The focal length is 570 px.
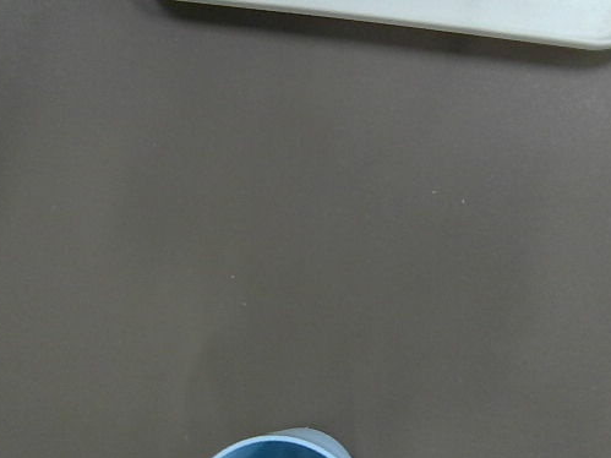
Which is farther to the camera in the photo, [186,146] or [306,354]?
[186,146]

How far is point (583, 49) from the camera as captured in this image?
0.307 m

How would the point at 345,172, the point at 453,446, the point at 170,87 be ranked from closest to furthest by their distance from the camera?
1. the point at 453,446
2. the point at 345,172
3. the point at 170,87

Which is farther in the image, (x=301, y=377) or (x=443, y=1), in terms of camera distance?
(x=443, y=1)

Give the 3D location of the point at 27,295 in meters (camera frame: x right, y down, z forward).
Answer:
(-0.161, 0.039, 0.326)

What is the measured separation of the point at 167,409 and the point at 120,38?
222 mm

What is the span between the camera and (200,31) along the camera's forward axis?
340 mm

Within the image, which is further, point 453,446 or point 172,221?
point 172,221

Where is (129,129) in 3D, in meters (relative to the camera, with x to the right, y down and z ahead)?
(-0.105, -0.060, 0.335)

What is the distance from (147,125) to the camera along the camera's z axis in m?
0.334

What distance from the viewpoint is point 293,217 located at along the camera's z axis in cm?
31.3

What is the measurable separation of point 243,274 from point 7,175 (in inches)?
6.30

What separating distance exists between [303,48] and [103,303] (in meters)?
0.186

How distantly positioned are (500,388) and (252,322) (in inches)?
5.13

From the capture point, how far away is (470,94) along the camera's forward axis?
12.26 inches

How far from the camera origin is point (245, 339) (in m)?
0.305

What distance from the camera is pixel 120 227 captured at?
32.5cm

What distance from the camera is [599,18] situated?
306mm

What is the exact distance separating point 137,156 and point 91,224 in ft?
0.158

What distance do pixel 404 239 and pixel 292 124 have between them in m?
0.091

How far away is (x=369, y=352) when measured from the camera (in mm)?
295

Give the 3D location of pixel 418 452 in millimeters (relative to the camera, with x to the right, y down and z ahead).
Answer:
(56, 111, 284)

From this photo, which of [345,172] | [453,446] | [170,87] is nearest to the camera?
[453,446]
